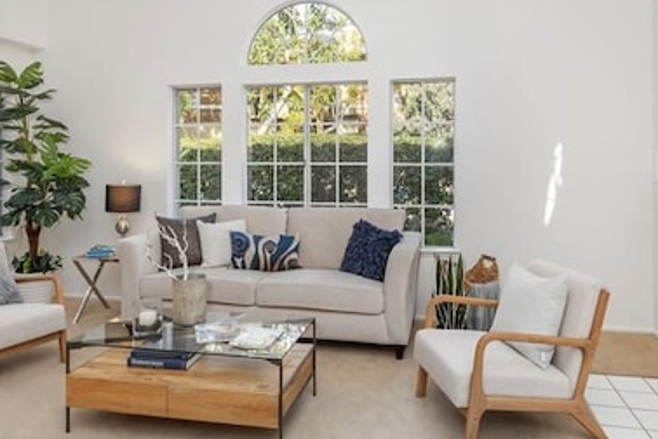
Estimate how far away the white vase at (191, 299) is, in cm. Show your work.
Edges: (191, 272), (190, 325)
Real span ~ 30.4 cm
Apparent span = sqrt((191 - 190)**2 + (325 - 272)**2) = 53 px
Focal length ~ 510 px
Distance from the camera = focal length * real span / apparent span = 510 * 30.4 / 53 = 292.5 cm
